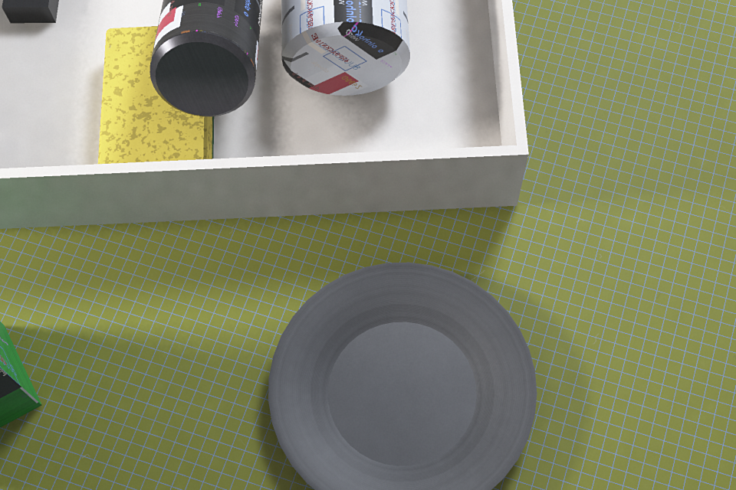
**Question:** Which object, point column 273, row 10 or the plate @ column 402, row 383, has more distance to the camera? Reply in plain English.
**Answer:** The more distant is point column 273, row 10.

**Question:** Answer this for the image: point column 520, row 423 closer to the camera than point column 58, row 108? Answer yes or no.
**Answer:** Yes.

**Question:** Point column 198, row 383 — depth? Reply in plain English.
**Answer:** About 0.721 metres from the camera.

